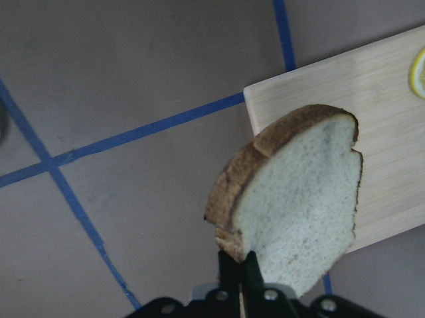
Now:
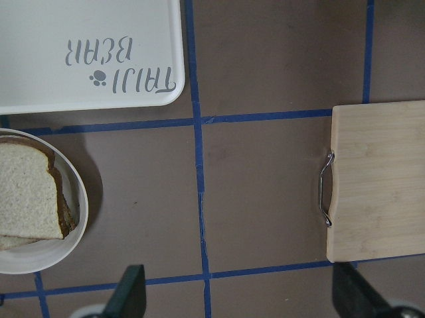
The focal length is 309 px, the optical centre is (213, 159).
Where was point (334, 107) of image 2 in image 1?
[244, 90]
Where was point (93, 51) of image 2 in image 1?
out of view
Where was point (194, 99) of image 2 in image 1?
[31, 136]
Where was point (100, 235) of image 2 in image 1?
out of view
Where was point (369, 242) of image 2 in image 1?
hidden
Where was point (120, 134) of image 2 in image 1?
out of view
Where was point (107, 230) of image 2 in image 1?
[3, 314]
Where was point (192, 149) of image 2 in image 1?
[62, 200]
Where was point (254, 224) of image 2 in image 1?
[184, 258]
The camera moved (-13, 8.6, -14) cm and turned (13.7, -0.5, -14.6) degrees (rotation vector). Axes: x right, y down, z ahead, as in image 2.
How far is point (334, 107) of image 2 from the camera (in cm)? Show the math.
Same point in image 1: (244, 90)
Lens distortion: small
Corrected for the turn = (244, 90) rotated by (-13.7, 0.5, 14.6) degrees = (253, 174)
Parallax in x = 253 − 334 = -81 px
Pixels from centre = 253 − 213 = 40 px
Depth = (focal length × move right − pixels from centre × move ahead) ÷ parallax = (309 × (-13) − 40 × (-14)) ÷ (-81) = (-4017 − (-560)) ÷ (-81) = -3457 ÷ (-81) = 42.7 cm
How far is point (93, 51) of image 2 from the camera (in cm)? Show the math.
Same point in image 1: out of view, so can't triangulate
Estimated depth ≈ 38.4 cm
